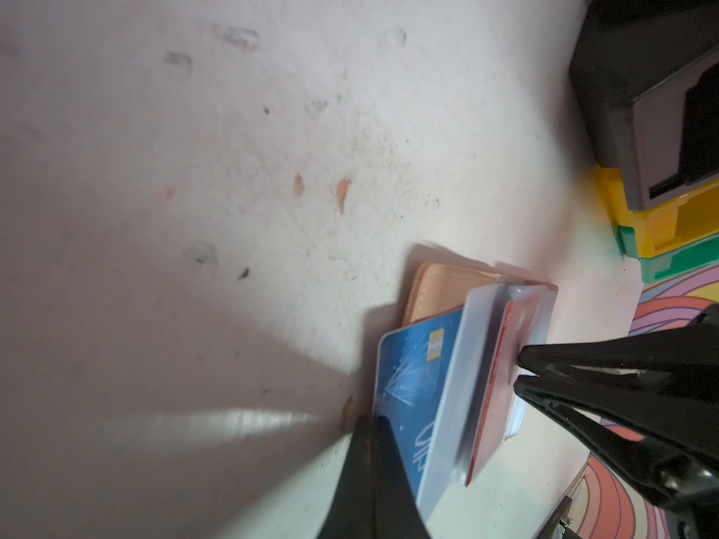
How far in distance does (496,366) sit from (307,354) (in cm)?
10.0

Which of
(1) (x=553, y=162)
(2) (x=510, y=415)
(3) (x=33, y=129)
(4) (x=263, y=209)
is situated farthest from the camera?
(2) (x=510, y=415)

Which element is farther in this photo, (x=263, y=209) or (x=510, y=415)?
(x=510, y=415)

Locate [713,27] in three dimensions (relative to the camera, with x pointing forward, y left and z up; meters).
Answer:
(0.103, -0.129, 0.083)

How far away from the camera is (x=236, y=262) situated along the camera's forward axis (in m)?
0.063

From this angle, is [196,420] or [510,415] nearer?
[196,420]

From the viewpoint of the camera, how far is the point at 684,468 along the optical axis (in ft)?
0.405

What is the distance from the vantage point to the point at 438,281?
101 millimetres

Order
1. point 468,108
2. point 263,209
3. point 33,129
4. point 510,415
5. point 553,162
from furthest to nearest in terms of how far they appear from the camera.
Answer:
1. point 510,415
2. point 553,162
3. point 468,108
4. point 263,209
5. point 33,129

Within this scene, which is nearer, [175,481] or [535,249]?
[175,481]

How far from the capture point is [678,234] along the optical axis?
26.0 centimetres

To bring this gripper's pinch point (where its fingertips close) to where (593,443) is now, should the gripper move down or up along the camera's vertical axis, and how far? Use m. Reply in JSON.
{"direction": "down", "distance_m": 0.031}

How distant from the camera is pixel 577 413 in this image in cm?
14.8

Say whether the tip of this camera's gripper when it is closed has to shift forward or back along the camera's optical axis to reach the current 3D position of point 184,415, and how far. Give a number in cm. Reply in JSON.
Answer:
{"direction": "back", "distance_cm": 3.0}

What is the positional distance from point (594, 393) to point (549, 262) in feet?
0.264

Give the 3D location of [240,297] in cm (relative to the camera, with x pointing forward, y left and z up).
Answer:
(6.6, 2.5, -0.6)

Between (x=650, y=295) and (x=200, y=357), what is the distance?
89.8 centimetres

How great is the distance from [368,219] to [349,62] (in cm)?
3.4

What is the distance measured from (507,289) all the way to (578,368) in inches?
2.31

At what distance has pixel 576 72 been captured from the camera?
0.138m

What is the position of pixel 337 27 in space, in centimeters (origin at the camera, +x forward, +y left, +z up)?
(6.3, 0.5, 4.8)

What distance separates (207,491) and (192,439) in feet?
0.050

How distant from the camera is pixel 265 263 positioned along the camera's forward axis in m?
0.067

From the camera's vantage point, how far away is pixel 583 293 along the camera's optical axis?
0.895 feet

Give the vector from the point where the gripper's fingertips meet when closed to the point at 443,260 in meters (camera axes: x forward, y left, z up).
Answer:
(0.014, -0.028, 0.053)

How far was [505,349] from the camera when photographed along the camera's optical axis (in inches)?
5.67

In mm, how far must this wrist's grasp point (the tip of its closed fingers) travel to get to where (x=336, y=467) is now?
17
